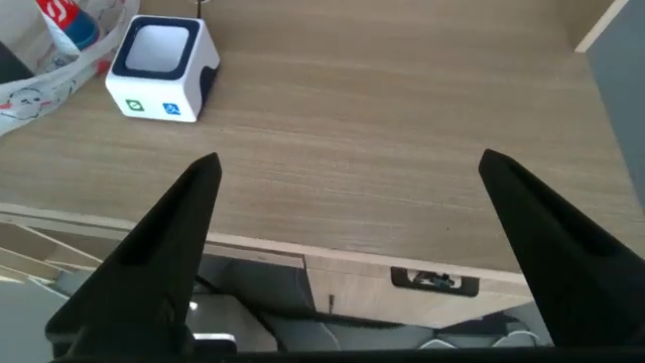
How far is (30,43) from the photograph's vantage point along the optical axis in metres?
0.45

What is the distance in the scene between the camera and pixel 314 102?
1.382ft

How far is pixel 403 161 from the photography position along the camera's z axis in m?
0.38

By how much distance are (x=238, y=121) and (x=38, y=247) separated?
881 mm

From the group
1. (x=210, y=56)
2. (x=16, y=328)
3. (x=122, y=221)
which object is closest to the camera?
(x=122, y=221)

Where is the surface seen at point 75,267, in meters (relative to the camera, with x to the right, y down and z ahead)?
(-0.759, 0.272, 0.998)

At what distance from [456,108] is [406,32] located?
0.504ft

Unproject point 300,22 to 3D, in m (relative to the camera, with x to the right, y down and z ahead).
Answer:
(-0.032, -0.239, 0.499)

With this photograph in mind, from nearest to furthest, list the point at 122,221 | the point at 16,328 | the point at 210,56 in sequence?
the point at 122,221
the point at 210,56
the point at 16,328

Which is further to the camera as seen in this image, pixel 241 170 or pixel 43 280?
pixel 43 280

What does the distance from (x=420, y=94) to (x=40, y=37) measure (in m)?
0.53

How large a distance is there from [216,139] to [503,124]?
0.36 meters

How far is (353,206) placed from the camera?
1.157 feet

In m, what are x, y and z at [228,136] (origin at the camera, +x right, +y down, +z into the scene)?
(-0.111, -0.051, 0.391)

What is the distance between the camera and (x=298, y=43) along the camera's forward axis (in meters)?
0.47

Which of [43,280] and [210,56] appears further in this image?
[43,280]

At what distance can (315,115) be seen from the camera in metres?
0.41

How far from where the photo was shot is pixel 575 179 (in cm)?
37.9

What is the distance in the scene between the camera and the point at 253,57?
0.46m

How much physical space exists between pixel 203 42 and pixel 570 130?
1.561 feet

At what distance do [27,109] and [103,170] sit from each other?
0.12 m

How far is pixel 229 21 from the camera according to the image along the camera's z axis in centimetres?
49.6
